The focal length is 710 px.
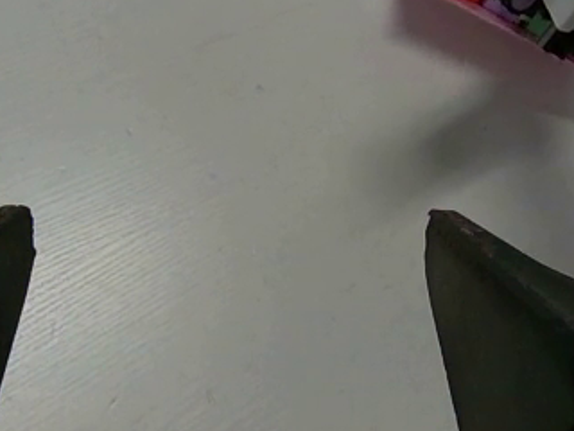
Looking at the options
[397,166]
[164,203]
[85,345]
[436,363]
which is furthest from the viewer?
[397,166]

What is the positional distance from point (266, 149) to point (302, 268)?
0.07 m

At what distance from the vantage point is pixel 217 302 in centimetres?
38.5

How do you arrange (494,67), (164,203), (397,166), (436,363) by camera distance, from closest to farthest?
(164,203)
(436,363)
(397,166)
(494,67)

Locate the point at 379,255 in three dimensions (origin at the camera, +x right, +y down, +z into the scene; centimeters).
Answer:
(5.5, 2.3, 42.9)

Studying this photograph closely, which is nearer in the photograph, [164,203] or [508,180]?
[164,203]

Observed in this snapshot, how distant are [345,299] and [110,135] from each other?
16.3 cm

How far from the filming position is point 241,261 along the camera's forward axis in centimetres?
39.7

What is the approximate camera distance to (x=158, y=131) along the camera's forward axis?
40.5 centimetres

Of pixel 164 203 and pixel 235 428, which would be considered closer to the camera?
pixel 235 428

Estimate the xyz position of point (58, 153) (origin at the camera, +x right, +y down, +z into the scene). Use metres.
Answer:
(-0.126, -0.034, 0.380)

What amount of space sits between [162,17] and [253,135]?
0.315 ft

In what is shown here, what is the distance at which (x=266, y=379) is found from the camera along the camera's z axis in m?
0.38

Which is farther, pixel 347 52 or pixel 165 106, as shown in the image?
pixel 347 52

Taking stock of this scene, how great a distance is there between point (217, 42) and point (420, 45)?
15.2 centimetres

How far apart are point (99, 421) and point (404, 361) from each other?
171 millimetres

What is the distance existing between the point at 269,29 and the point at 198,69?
6.2 cm

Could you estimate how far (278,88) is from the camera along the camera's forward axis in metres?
0.45

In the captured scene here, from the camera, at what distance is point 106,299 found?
36.5 centimetres

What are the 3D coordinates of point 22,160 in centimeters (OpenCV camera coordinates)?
(-14.3, -2.9, 37.2)

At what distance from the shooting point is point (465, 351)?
12.6 cm

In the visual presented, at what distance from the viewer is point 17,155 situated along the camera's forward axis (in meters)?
0.37

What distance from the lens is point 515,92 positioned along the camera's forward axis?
1.693 ft
